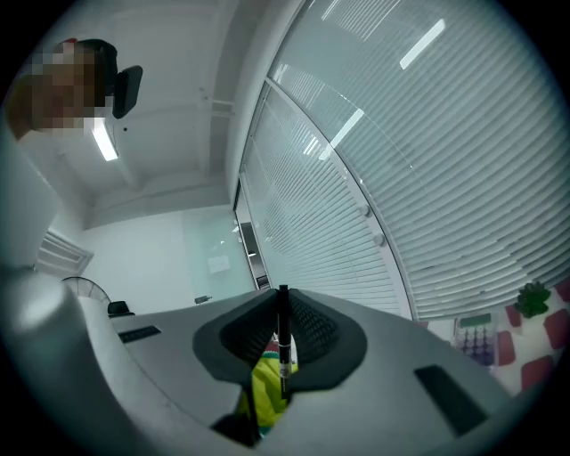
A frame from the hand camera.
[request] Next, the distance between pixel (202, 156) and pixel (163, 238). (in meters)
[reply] ~1.519 meters
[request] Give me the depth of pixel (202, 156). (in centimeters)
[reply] ~201.5 centimeters
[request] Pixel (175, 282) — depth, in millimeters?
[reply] ~1371 millimeters
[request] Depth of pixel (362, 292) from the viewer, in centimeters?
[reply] ~43.3 centimeters
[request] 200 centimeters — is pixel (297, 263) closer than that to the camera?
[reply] yes
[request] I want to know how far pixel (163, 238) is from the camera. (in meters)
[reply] ~1.526 meters
